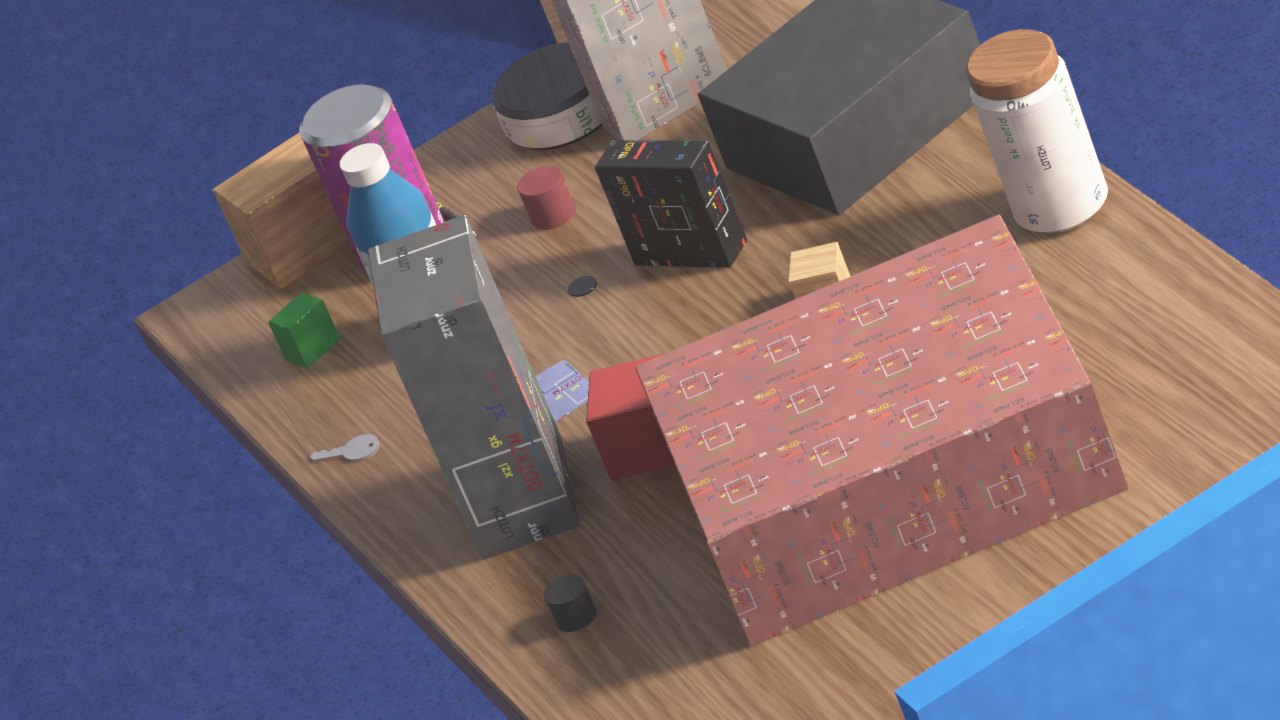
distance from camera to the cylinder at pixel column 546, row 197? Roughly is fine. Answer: 3.7 m
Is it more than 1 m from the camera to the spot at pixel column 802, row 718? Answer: Yes
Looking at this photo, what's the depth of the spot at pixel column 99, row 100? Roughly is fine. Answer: 5.8 m
